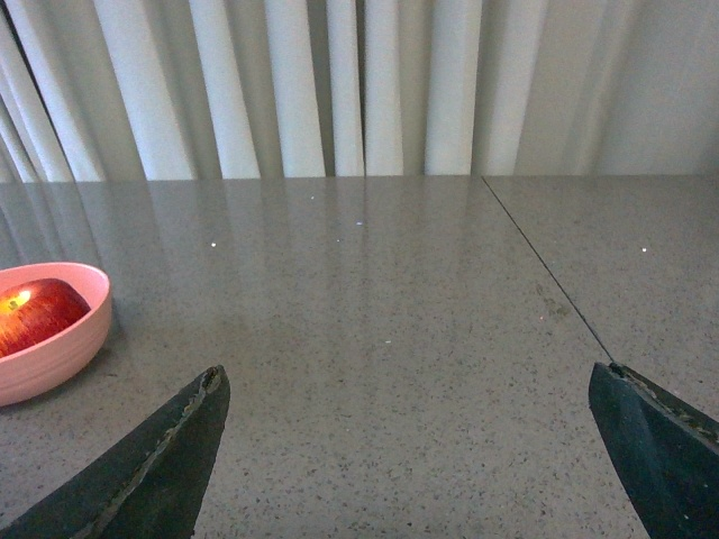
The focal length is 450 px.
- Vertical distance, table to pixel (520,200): 0.0 in
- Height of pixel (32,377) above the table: 1.5 in
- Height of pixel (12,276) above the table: 2.0 in
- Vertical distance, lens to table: 9.0 in
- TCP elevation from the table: 6.2 in
